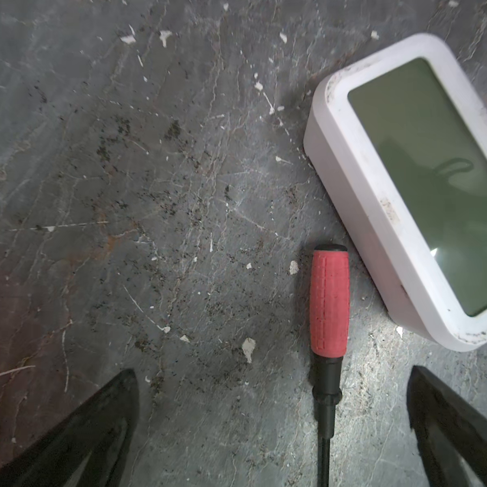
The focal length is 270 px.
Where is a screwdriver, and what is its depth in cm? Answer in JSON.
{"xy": [329, 283], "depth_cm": 14.2}
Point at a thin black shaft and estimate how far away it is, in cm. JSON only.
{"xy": [324, 455], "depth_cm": 15.2}
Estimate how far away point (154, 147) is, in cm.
17.5
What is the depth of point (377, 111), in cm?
12.3
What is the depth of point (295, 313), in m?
0.163
